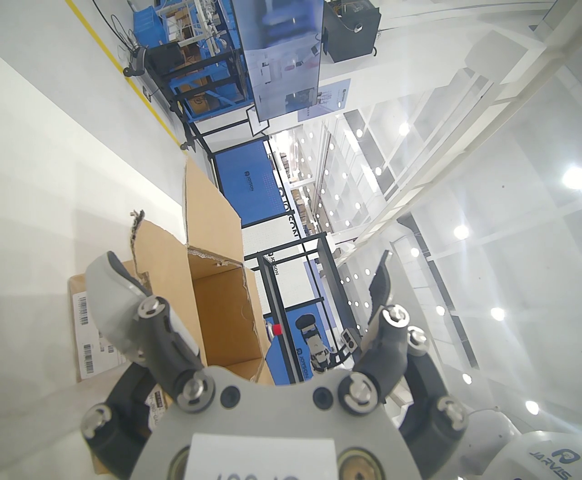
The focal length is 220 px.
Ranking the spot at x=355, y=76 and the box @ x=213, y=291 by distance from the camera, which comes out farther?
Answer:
the spot at x=355, y=76
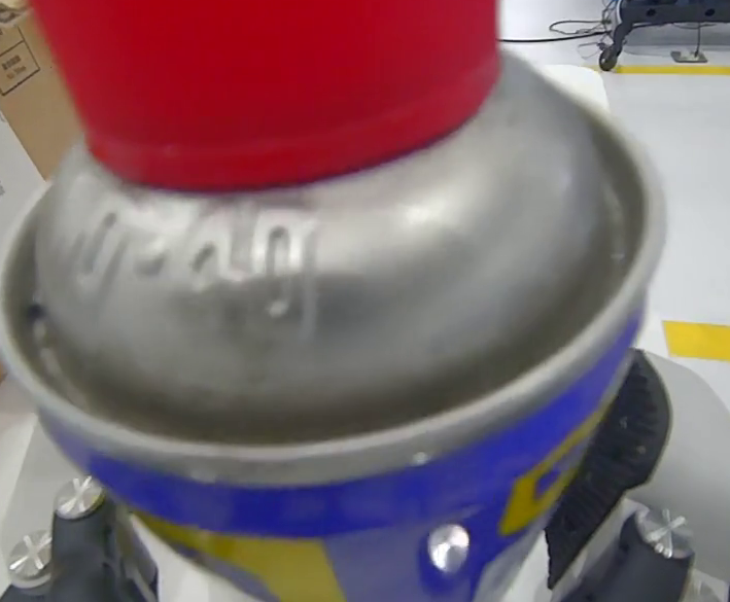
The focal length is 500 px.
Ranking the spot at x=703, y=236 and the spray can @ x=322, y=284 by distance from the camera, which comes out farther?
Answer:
the spot at x=703, y=236
